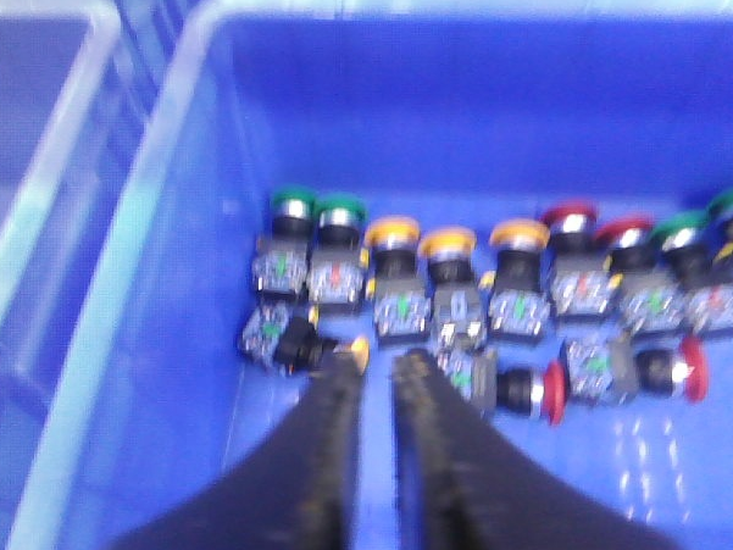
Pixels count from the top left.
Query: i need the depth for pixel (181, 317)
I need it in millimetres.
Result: 290 mm
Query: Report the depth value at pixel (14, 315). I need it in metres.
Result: 0.248 m
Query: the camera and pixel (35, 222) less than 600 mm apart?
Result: yes
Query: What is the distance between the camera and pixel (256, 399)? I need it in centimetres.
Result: 37.7 cm
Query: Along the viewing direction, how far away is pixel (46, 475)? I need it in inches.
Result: 8.1 in
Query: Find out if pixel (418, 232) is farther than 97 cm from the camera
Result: no
